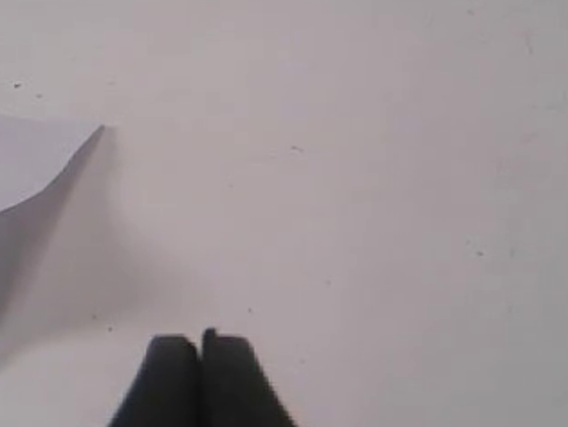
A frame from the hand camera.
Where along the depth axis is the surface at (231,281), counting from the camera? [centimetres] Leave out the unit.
29.9

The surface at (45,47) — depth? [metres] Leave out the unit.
0.385

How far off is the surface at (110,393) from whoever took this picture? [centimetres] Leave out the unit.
26.8

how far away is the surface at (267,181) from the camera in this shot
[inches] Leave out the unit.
13.1

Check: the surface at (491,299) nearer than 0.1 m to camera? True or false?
False.

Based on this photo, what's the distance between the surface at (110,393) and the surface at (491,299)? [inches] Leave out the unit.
4.9

